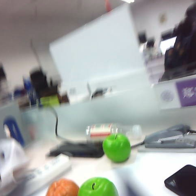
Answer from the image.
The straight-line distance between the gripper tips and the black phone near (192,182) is 36.2 cm.
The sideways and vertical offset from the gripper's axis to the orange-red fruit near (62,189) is 5.6 cm to the left and 27.4 cm down.
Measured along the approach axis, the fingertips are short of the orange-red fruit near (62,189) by 16.2 cm.
